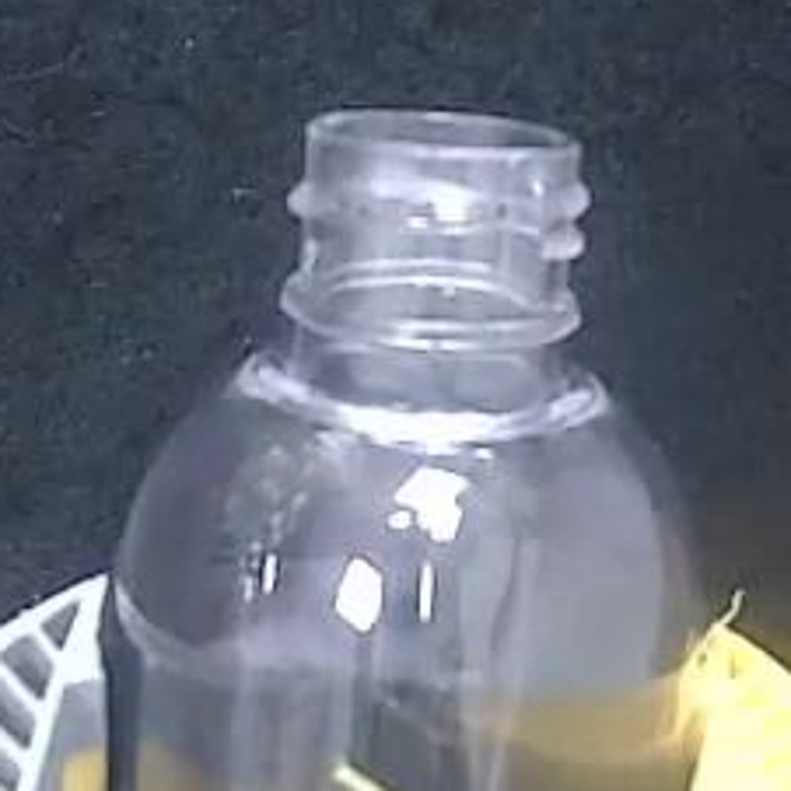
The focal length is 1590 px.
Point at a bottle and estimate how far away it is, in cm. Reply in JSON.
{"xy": [407, 558], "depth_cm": 10.9}
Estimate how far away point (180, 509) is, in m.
0.117
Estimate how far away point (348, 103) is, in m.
0.187
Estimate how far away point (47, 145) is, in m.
0.179
